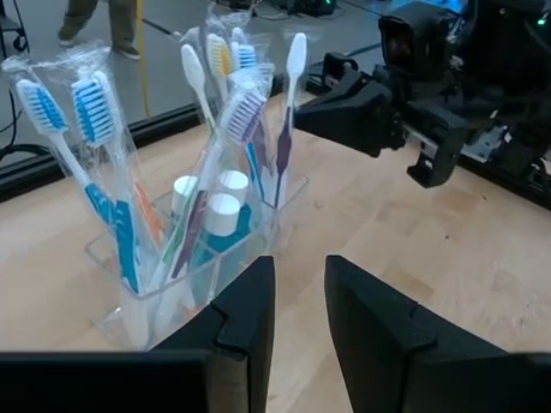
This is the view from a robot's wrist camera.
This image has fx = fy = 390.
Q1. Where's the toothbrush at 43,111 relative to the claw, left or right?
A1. left

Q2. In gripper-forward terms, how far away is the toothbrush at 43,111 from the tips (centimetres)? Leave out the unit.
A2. 10.7

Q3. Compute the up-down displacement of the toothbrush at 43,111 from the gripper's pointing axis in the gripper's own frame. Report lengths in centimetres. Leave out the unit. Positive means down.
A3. -3.1

